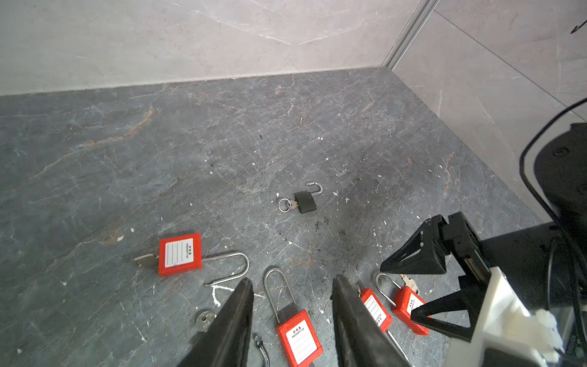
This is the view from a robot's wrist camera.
Q: If the gripper closed right now aiming at the key at pixel 410,282, on which side of the gripper, from the camera's view, would the key at pixel 410,282 be left behind, right or left?
A) right
B) left
A: A
Q: If the robot was trying to centre the key at pixel 410,282, did its aim overshoot to the right?
A) no
B) yes
A: A
